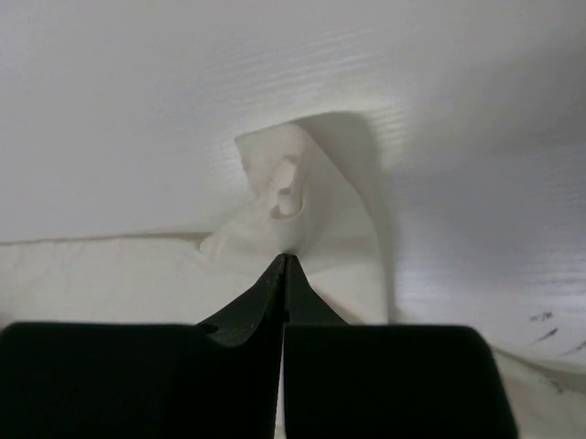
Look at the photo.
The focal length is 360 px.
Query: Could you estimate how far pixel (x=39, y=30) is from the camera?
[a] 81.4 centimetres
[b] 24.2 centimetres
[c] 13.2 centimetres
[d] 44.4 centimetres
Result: b
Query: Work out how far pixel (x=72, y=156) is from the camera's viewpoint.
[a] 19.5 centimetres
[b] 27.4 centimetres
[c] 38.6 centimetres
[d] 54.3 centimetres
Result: b
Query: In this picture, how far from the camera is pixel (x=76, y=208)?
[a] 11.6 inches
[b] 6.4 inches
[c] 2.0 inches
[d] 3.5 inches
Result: a
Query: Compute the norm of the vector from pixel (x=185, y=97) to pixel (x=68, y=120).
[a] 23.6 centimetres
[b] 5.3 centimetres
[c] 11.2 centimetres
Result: c
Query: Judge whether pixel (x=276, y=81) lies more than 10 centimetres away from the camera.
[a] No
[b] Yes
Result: b
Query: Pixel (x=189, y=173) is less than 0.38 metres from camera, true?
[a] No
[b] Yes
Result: b
